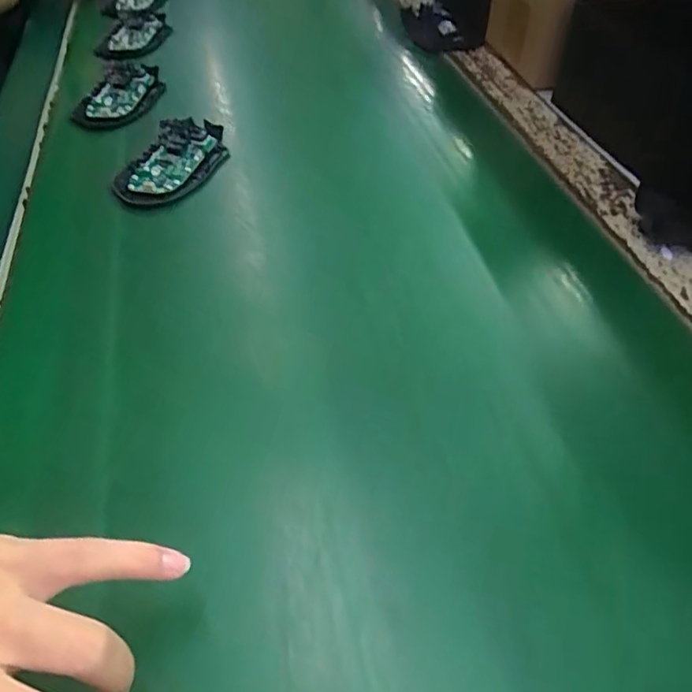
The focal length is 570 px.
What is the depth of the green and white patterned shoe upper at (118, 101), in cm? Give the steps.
Endpoints: (150, 66), (92, 130)
True size ≈ 9.0 cm
Size in the image = √((150 - 92)² + (130 - 66)²) = 86 px
Depth = focal length · true size / size in the image = 570 · 9.0 / 86 = 59.7 cm
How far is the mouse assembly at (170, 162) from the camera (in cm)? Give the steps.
Endpoints: (208, 120), (136, 208)
True size ≈ 9.7 cm
Size in the image = √((208 - 136)² + (208 - 120)²) = 114 px
Depth = focal length · true size / size in the image = 570 · 9.7 / 114 = 48.5 cm
